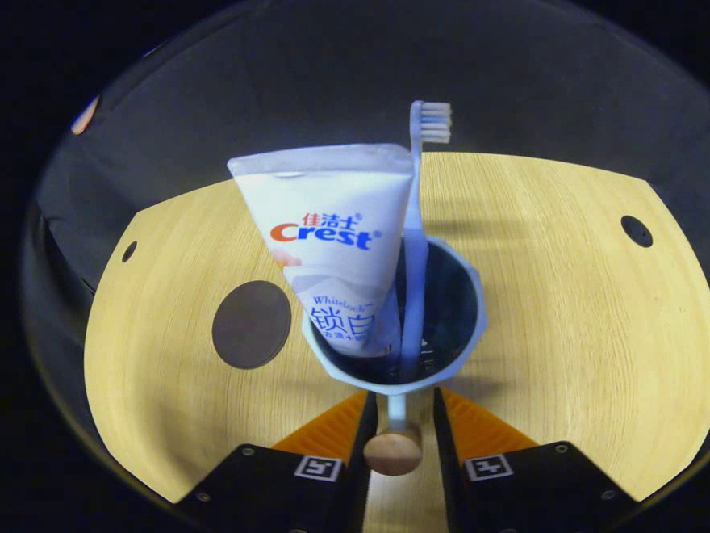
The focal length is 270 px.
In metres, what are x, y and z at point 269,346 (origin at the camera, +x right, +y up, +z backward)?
(-0.079, -0.078, -0.211)

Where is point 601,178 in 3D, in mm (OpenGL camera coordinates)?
(351, 162, -227)

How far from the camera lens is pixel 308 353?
0.20m

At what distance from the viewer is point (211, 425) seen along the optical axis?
17.9 cm

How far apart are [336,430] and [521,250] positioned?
0.735 ft

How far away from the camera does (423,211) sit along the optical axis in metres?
0.26

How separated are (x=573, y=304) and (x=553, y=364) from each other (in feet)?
0.22

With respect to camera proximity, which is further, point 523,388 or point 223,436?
point 223,436

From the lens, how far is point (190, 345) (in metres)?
0.23

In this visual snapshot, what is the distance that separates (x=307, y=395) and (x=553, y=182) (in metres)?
0.38

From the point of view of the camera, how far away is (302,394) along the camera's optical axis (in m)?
0.18

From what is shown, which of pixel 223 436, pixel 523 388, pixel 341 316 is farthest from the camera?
pixel 223 436

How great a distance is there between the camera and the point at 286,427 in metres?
0.17

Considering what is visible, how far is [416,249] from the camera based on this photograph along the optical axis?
11.1 cm

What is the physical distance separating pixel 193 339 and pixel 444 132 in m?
0.30

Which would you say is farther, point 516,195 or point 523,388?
point 516,195

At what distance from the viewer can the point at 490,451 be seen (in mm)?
63
